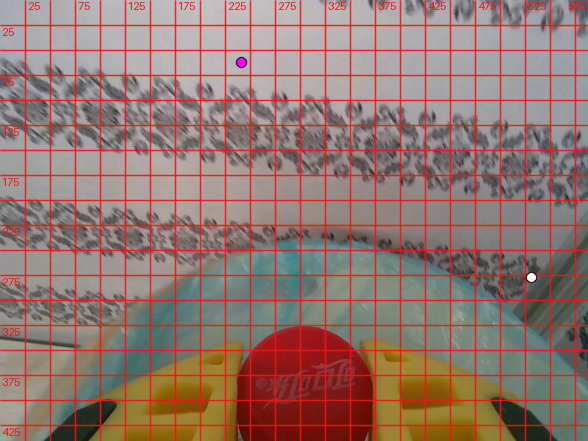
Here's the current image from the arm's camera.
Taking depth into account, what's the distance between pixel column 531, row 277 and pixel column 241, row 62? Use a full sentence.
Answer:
The real-world distance between pixel column 531, row 277 and pixel column 241, row 62 is approximately 0.364 m.
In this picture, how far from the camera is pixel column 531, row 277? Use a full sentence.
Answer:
The range from the camera to pixel column 531, row 277 is 0.386 m.
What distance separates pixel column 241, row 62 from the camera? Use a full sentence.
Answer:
Pixel column 241, row 62 lies at roughly 0.271 m from the camera.
